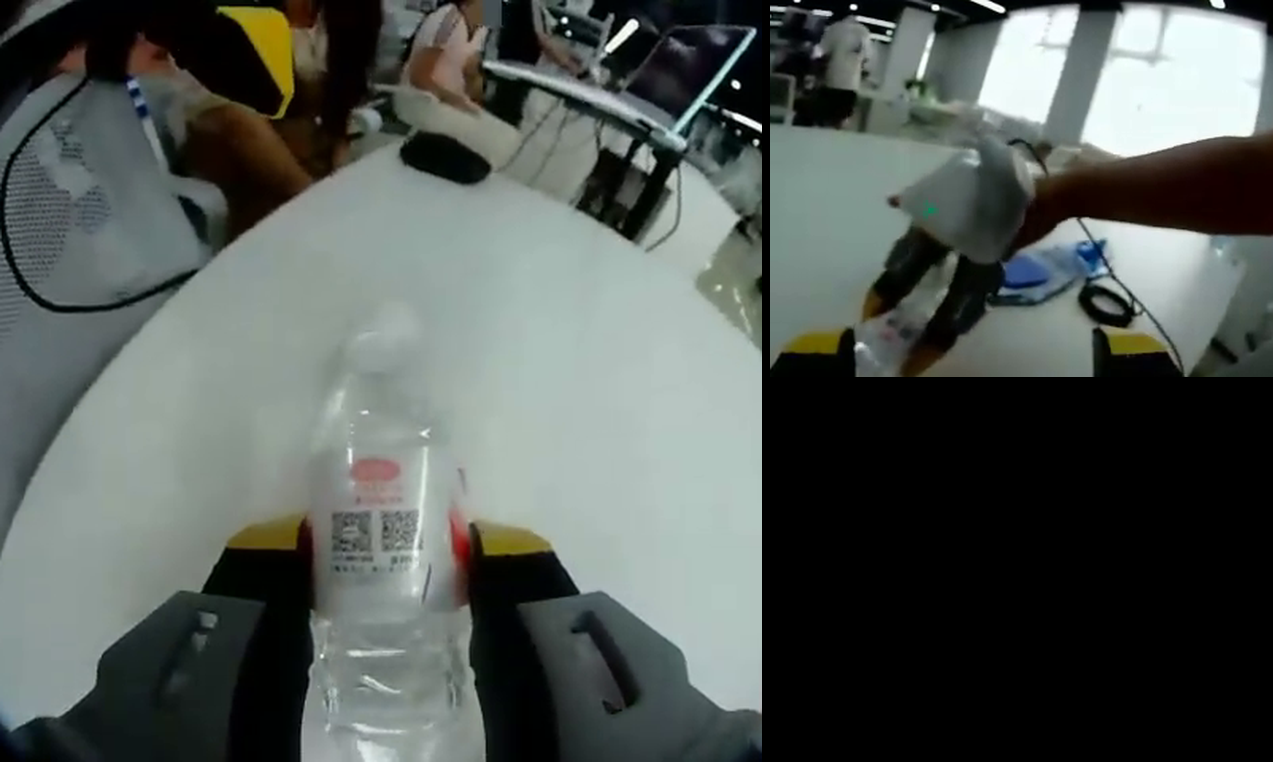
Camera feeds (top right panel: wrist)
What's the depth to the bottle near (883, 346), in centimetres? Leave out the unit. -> 16.9
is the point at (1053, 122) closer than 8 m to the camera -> Yes.
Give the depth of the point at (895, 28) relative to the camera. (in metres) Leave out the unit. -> 4.635
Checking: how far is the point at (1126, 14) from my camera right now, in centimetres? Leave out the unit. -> 269.8
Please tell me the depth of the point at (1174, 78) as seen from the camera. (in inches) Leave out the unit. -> 91.5
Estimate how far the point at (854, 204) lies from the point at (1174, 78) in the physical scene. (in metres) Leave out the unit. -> 2.822
